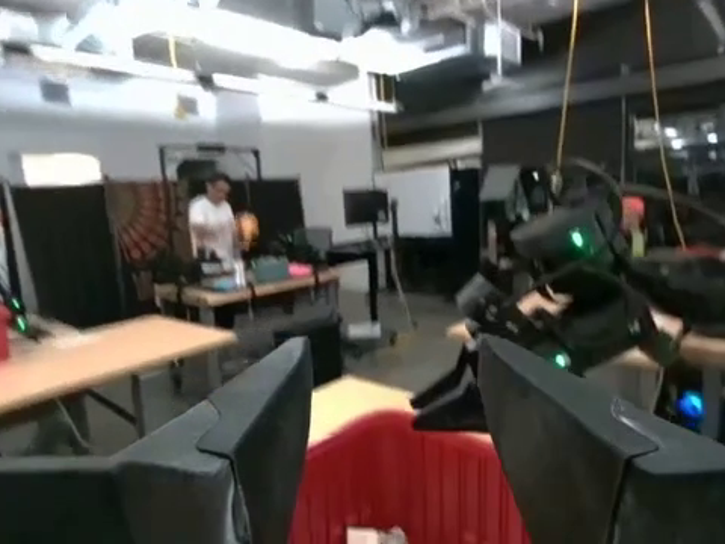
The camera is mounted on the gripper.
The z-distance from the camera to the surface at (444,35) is 15 ft.
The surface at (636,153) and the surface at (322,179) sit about 10 ft from each other.
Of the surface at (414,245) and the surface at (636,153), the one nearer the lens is the surface at (636,153).
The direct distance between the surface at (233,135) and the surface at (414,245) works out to 7 ft.
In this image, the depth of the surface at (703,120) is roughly 13 ft.
